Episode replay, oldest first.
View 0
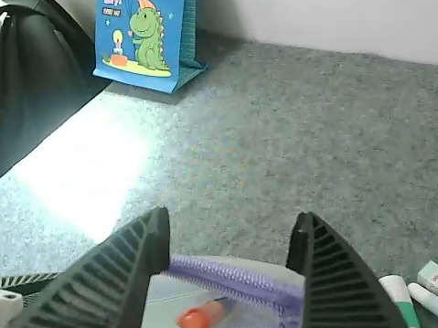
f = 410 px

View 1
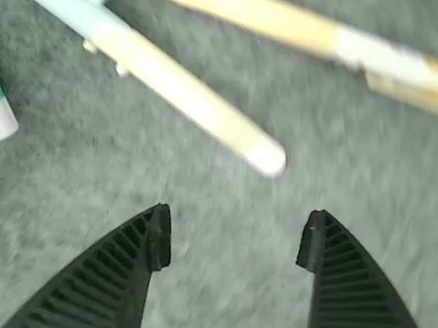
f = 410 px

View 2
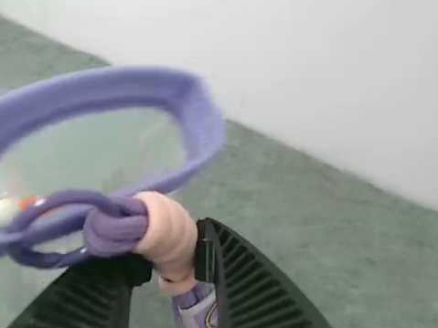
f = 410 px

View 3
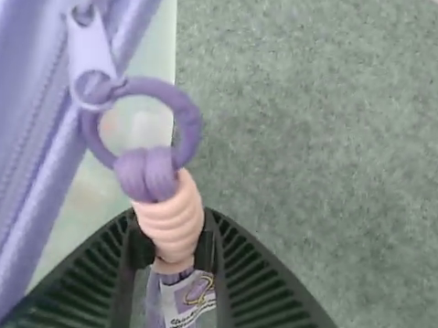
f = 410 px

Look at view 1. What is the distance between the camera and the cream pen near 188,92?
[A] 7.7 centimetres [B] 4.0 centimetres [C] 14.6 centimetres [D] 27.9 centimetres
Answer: C
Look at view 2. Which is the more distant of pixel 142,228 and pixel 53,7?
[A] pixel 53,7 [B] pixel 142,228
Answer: A
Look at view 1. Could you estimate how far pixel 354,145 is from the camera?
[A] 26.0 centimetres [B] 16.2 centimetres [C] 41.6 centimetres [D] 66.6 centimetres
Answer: B
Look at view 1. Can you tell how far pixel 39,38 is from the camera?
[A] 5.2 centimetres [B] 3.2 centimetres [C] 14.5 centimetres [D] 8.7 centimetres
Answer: C
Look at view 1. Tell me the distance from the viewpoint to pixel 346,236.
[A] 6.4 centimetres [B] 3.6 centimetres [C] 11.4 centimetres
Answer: C
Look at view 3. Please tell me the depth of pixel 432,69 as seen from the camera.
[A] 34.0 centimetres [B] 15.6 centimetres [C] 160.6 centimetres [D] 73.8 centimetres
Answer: A
